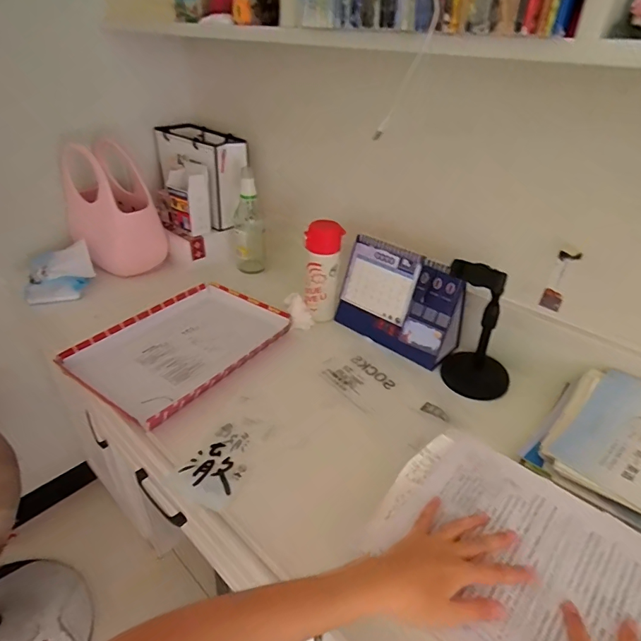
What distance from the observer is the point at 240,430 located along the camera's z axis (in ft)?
2.083

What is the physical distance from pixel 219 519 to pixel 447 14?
618 millimetres

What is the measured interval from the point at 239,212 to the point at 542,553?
2.659 feet

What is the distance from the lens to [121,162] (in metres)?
0.858

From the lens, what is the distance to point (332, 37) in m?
0.532

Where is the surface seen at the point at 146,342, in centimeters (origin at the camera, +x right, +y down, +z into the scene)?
(-31.4, 4.0, 78.3)

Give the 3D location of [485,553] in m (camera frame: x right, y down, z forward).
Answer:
(0.165, 0.234, 0.434)

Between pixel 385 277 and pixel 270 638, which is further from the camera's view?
pixel 385 277

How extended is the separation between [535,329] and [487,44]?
44.6 centimetres

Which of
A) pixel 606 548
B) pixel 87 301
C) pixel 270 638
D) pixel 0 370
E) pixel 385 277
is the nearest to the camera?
pixel 270 638

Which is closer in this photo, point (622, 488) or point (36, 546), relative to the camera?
point (622, 488)

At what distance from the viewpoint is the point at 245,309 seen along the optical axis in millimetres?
867

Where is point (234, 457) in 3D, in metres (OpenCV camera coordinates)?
(-0.119, 0.189, 0.600)

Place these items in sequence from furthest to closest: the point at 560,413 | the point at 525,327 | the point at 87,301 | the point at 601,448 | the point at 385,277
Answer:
the point at 87,301
the point at 385,277
the point at 525,327
the point at 560,413
the point at 601,448

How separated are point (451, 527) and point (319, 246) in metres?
0.494

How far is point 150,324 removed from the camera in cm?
80.9

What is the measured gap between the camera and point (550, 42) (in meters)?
0.394

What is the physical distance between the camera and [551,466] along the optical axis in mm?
543

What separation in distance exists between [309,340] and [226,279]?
31.1 cm

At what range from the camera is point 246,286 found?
103.9cm

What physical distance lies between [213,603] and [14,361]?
0.916 meters

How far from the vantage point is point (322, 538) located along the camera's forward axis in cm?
54.8

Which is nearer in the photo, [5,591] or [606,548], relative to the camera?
[606,548]
